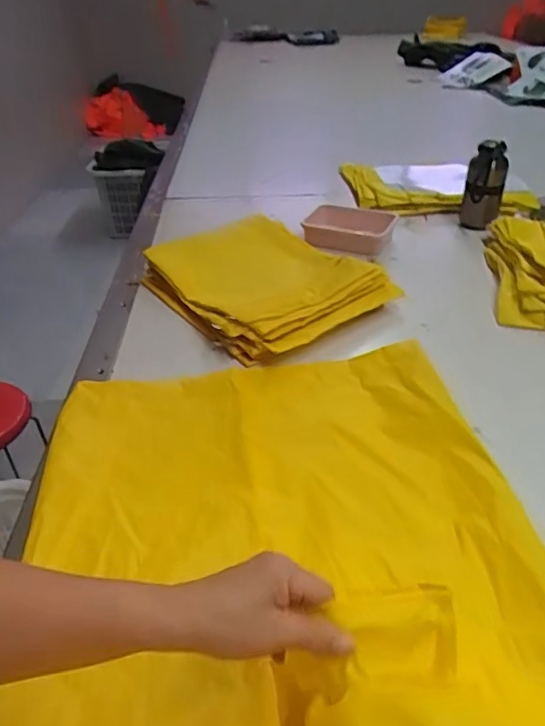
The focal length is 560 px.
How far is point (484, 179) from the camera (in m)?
1.161
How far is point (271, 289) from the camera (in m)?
0.925
